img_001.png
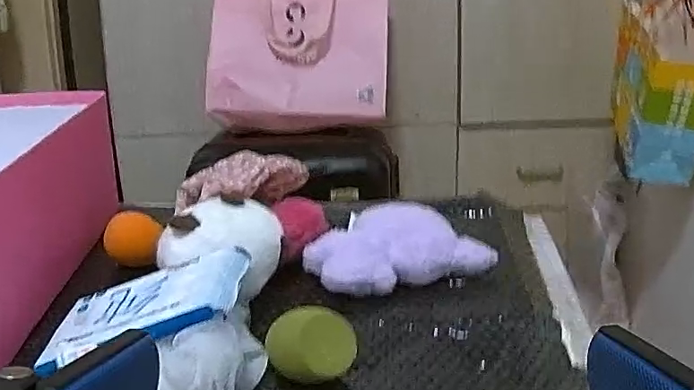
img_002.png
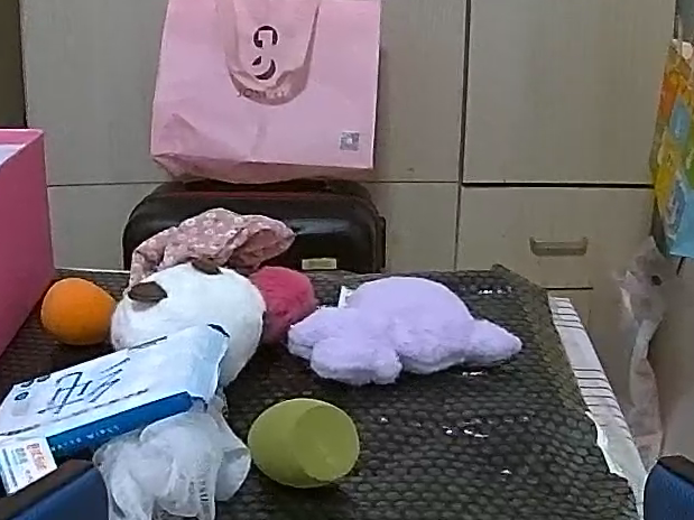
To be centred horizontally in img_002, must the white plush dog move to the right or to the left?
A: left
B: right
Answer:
B
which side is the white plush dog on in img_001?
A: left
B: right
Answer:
A
